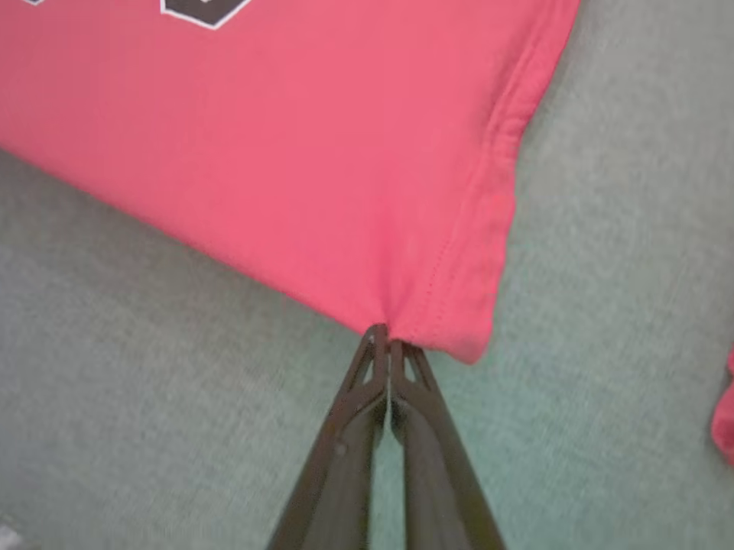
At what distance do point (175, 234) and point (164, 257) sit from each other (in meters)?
0.016

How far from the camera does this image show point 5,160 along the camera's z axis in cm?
18.8

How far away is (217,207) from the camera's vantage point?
157mm

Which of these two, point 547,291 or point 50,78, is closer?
point 547,291

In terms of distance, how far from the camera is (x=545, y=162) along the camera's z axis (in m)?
0.168

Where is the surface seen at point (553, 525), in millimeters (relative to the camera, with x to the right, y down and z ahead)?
(71, 96, 133)

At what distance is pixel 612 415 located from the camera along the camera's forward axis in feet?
0.457

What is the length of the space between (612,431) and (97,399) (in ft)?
0.698

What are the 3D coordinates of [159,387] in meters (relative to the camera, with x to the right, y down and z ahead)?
(-0.087, 0.047, 0.157)

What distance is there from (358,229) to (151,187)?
0.292ft

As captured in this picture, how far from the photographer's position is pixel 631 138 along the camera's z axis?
0.171 meters

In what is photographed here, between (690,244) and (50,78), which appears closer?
(690,244)

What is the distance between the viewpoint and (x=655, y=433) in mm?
137

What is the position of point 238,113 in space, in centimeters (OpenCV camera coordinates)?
(-5.5, -6.9, 17.0)

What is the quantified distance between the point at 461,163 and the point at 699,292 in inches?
4.52

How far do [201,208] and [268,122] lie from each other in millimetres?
47

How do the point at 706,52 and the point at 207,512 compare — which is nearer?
the point at 207,512

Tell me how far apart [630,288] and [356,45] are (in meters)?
0.159

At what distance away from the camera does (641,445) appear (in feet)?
0.447

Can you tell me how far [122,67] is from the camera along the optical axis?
17.9cm

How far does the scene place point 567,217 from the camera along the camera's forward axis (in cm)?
16.1
